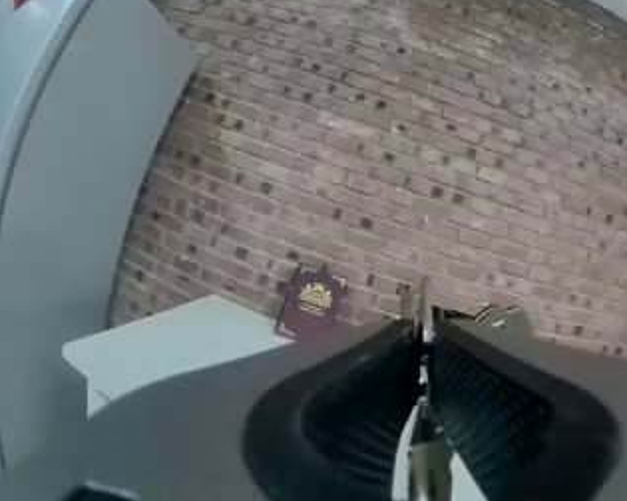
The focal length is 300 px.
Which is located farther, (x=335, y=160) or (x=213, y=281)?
(x=213, y=281)

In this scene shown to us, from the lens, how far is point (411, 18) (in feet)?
2.910

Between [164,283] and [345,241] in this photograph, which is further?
[164,283]

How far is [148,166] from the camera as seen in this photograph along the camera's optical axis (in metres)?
1.127

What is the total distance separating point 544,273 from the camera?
2.898 feet

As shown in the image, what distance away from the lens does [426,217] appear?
948 millimetres

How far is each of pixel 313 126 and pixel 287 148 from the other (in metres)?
0.117

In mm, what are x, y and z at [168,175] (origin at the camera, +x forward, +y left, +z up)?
(1112, 546, 248)

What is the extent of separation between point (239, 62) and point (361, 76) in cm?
47.7

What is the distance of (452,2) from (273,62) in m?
0.780

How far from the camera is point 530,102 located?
824 mm

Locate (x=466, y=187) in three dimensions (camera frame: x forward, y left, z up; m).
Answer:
(0.911, -0.513, 0.199)

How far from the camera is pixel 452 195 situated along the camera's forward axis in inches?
36.35

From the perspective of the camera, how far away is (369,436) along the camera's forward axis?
91 mm

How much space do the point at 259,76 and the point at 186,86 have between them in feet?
1.005

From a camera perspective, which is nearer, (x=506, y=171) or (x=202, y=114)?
(x=506, y=171)

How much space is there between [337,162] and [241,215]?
373 millimetres

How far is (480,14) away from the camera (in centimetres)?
82.4

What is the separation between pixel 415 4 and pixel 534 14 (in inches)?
22.08

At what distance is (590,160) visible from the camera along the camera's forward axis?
2.605 feet

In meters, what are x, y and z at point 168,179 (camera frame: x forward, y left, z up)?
(1.113, 0.544, 0.233)
